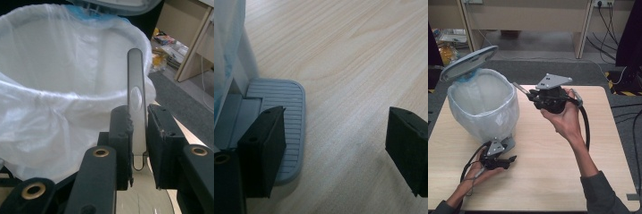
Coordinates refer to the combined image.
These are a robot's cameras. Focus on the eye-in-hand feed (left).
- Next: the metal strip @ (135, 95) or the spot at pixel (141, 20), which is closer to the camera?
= metal strip @ (135, 95)
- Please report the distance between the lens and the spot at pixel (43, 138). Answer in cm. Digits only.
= 18.2
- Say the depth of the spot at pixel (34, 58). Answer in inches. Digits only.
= 12.5
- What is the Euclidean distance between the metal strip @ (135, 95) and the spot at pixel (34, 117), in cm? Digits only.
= 10.2
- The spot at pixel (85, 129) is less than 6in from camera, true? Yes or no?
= No.
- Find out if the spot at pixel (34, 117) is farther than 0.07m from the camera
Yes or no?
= Yes.
